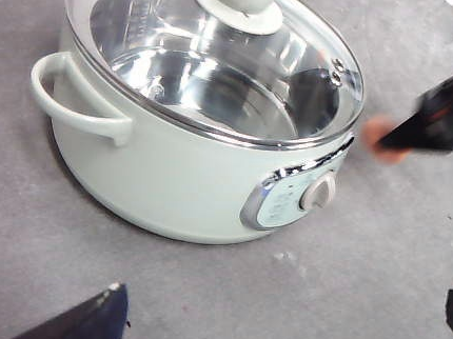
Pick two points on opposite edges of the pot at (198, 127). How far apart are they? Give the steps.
Actual size ≈ 22.3 cm
Opposite edges: (60, 44), (349, 146)
Apparent size = √((349 - 60)² + (146 - 44)²) = 306 px
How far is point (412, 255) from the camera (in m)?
0.512
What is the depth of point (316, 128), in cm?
43.7
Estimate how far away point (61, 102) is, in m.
0.345
